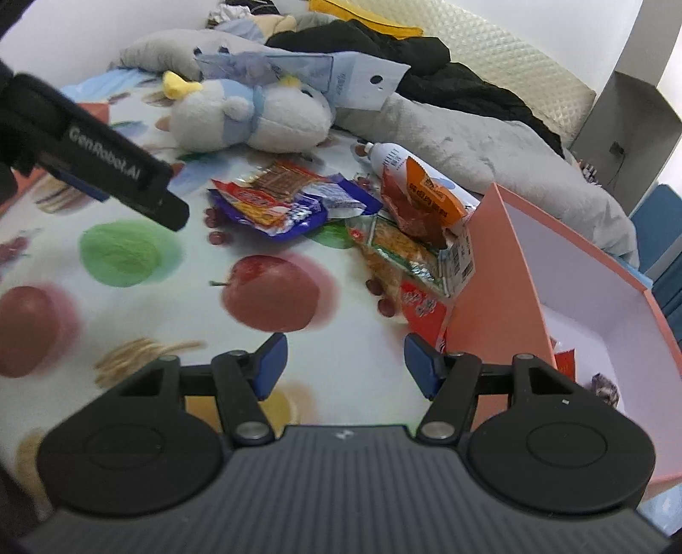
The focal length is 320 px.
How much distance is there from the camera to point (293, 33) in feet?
2.165

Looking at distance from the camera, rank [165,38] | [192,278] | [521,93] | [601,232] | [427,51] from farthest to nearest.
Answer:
[521,93] → [427,51] → [601,232] → [165,38] → [192,278]

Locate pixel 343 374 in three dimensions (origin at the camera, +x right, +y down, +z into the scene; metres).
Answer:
(-0.002, 0.085, 0.232)

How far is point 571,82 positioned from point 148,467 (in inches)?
88.09

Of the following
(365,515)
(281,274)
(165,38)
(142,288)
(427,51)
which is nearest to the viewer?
(365,515)

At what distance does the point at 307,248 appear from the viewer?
0.319 m

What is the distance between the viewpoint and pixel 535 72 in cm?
137.3

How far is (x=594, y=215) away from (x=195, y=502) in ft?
2.712

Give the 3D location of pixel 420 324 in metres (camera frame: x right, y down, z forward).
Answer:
(0.061, 0.050, 0.254)

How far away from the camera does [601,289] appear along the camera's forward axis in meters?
0.349

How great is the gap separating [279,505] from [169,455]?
0.91 inches

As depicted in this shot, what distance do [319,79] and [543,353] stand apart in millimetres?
427

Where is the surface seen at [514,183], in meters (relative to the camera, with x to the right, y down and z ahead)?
(0.318, -0.153, 0.526)

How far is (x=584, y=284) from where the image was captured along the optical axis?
35.3cm

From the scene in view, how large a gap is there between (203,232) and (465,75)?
0.869 m

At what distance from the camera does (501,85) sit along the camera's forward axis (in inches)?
58.48

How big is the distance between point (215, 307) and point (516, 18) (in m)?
2.121

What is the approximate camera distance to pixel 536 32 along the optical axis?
1.255 meters

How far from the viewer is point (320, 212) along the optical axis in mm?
332

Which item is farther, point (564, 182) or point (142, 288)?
point (564, 182)

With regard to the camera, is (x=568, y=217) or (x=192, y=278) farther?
(x=568, y=217)

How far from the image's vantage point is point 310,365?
0.229 m

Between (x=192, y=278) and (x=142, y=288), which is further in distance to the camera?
(x=192, y=278)
